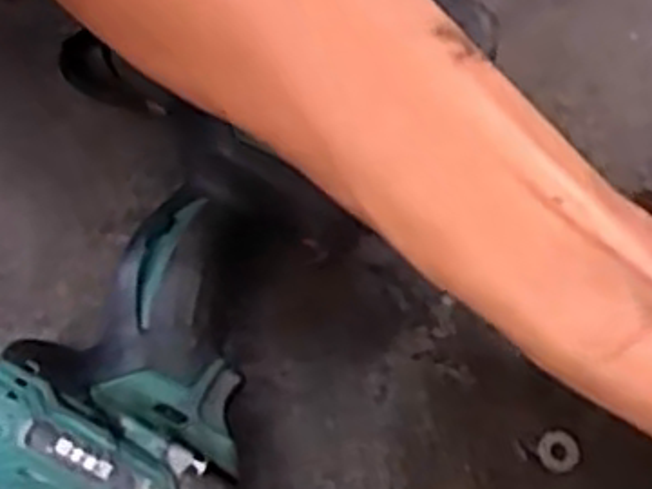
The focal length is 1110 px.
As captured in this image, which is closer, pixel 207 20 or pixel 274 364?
pixel 207 20

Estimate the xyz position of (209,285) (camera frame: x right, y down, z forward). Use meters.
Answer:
(-0.051, 0.017, 0.477)

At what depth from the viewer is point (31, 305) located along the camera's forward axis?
1.647 feet

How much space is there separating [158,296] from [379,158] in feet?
0.61

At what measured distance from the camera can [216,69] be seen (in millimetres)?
312

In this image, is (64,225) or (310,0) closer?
(310,0)

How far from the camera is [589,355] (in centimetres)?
30.3

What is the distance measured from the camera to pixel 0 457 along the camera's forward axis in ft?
1.41

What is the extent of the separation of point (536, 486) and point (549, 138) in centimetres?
24.4

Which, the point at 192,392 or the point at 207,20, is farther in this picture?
the point at 192,392

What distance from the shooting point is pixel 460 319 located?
0.54 meters

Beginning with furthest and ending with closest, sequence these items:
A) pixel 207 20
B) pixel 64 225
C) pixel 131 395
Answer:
pixel 64 225, pixel 131 395, pixel 207 20

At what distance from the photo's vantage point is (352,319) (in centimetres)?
53.5

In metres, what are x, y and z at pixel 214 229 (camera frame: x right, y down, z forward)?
(-0.049, -0.007, 0.483)

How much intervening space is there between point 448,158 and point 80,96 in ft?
0.91

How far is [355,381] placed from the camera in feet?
1.73

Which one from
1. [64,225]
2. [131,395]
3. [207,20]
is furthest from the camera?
[64,225]

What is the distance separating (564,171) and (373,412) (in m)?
0.23

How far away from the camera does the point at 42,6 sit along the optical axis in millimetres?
544

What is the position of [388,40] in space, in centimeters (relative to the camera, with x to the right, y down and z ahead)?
(1.7, -5.8, 31.6)

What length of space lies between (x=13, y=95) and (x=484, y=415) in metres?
0.27

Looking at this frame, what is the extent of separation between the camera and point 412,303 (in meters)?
0.54

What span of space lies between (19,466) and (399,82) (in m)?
0.23
